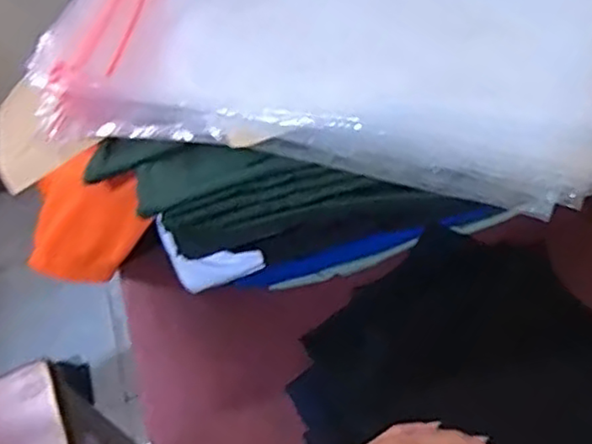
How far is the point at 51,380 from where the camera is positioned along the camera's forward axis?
81.9 centimetres

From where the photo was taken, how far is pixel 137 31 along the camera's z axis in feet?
1.467

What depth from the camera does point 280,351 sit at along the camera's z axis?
55.3cm

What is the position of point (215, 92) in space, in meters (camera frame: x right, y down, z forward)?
(-0.052, -0.088, 0.439)

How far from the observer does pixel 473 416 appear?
51.3 centimetres

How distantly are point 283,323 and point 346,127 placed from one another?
0.704 ft

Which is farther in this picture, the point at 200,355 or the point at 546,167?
the point at 200,355

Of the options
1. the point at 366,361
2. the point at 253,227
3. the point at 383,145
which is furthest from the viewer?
the point at 366,361

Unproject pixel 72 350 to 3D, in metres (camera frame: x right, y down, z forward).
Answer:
(-0.435, 0.253, 1.424)

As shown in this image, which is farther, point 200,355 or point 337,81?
point 200,355

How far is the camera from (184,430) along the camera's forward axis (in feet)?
1.788

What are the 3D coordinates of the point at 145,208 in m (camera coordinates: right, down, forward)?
(-0.089, -0.009, 0.416)

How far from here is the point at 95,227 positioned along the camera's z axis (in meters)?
0.589

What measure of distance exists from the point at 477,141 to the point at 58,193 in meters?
0.377

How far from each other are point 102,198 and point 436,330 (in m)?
0.302

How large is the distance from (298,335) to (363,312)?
0.188 ft

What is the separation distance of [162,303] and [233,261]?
94mm

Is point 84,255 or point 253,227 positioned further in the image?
point 84,255

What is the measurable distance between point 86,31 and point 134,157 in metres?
0.087

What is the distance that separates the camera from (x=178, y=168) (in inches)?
16.93

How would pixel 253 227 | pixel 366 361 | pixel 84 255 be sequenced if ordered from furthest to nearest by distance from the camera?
pixel 84 255, pixel 366 361, pixel 253 227

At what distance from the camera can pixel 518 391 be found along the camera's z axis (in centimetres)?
51.3

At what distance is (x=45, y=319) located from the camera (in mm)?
1428
